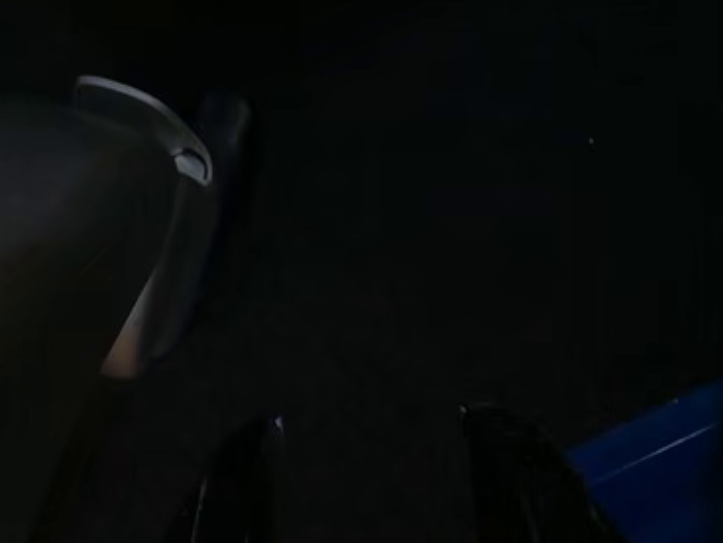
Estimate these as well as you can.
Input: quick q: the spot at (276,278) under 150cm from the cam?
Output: Yes.
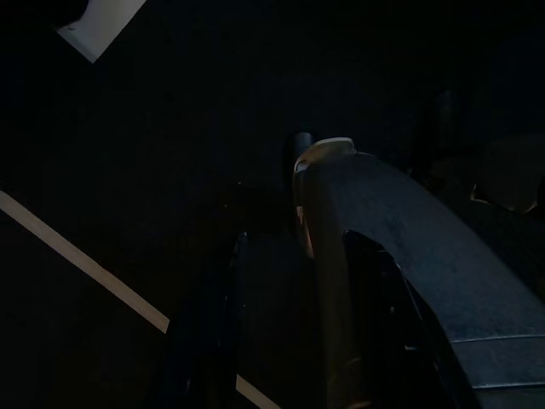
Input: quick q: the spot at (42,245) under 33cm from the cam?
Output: No.
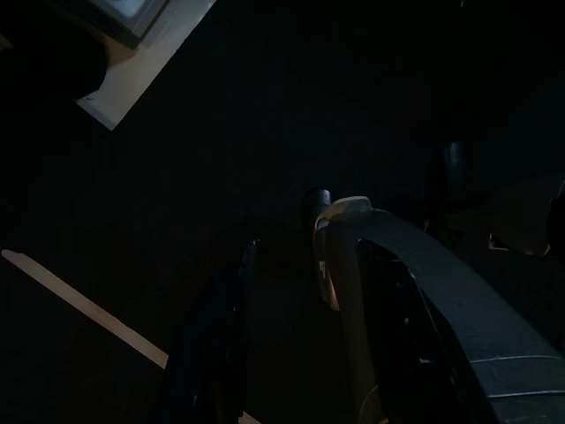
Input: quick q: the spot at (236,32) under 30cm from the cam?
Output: No.
